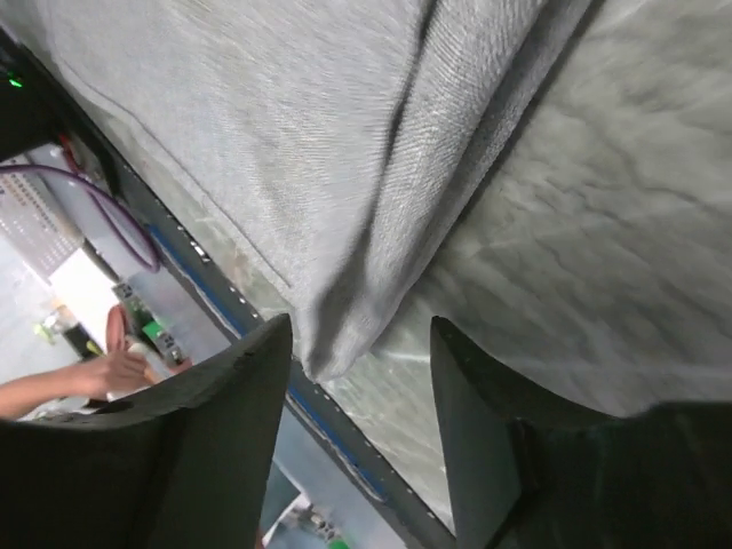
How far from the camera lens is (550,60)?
0.08 meters

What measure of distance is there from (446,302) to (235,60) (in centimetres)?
10.4

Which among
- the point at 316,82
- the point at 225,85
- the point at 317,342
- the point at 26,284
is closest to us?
the point at 316,82

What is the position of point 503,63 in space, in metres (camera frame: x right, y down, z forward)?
(0.022, -0.035, 0.076)

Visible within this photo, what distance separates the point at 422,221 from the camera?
0.363 ft

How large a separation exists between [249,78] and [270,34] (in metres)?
0.02

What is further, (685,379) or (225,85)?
(225,85)

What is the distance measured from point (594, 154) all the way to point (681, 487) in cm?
6.7

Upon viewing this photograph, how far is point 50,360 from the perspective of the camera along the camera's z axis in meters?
2.14

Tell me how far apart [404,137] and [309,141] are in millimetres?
49

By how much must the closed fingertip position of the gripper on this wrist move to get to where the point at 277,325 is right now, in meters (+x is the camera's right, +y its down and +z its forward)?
(-0.024, -0.002, -0.014)

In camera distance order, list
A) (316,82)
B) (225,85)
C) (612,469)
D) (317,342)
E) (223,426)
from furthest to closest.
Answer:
(317,342), (225,85), (316,82), (223,426), (612,469)

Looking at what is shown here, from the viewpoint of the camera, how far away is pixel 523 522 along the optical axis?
0.217 feet

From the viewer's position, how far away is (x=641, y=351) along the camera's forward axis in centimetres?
10.4

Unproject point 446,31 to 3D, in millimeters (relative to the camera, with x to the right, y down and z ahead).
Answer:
(13, -42, 78)

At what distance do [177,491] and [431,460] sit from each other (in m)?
0.19

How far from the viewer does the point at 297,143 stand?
0.14 meters

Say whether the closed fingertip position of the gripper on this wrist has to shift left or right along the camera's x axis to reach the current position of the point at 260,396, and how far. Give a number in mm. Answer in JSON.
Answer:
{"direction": "left", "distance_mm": 24}

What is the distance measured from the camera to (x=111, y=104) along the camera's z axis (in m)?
0.27

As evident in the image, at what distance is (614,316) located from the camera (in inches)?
4.06

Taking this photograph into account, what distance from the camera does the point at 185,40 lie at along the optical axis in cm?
16.0

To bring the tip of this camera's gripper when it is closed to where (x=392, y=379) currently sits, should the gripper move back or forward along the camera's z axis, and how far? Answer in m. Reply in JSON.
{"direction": "forward", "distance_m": 0.064}

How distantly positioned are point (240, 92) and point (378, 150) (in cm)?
6.5

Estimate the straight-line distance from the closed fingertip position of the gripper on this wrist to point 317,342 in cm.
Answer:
3.6

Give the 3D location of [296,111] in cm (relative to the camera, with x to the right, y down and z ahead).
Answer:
(-2.4, -4.9, 13.6)

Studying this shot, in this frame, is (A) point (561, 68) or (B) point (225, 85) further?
(B) point (225, 85)

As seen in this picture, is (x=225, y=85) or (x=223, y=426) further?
(x=225, y=85)
